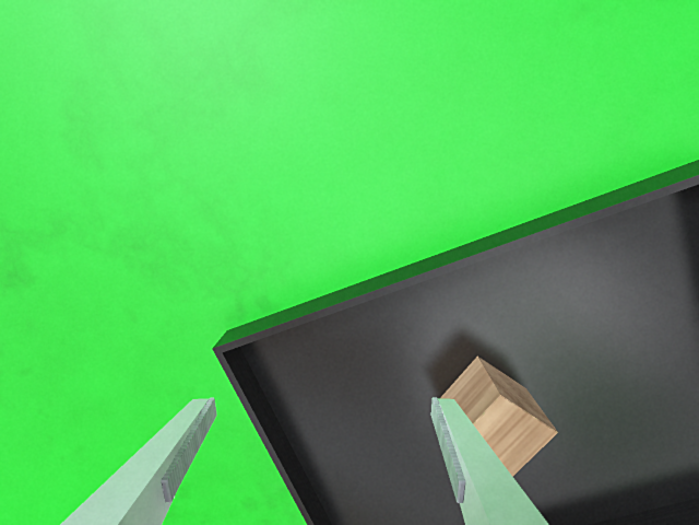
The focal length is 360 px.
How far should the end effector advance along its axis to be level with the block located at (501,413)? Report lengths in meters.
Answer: ~0.066 m
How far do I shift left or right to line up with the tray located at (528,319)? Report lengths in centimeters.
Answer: right by 11.7 cm
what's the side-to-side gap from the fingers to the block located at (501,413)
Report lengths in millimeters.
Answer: right by 89 mm
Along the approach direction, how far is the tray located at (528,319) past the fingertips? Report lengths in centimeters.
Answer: ~10.6 cm
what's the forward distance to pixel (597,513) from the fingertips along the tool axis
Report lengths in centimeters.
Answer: ~10.1 cm
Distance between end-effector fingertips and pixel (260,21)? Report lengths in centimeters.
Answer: ~18.8 cm
